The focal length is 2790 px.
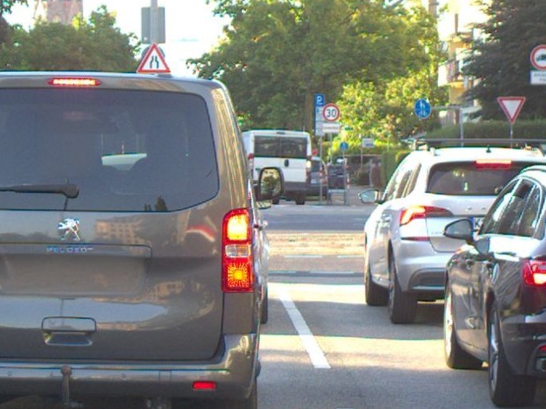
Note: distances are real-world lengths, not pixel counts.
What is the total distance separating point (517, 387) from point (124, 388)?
384cm

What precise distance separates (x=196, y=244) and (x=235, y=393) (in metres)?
0.74

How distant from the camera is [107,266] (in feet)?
43.5

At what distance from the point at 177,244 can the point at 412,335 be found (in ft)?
33.1

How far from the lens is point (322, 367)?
19.8 metres

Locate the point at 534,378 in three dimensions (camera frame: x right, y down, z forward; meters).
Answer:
(1.51, 1.00, 16.20)

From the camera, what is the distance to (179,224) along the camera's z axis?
13.3 metres

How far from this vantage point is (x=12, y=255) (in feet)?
43.6

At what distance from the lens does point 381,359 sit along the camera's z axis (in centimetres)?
2026

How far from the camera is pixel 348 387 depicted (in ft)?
59.3

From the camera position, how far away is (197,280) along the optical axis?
13.4 metres

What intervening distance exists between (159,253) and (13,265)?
701 millimetres

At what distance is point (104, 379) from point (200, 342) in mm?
499

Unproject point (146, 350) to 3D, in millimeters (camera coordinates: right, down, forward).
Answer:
(-608, 697, 13321)

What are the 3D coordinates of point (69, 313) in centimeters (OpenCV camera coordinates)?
(-97, 52, 1331)

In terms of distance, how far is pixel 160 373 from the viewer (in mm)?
13286

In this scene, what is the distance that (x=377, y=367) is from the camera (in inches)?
780
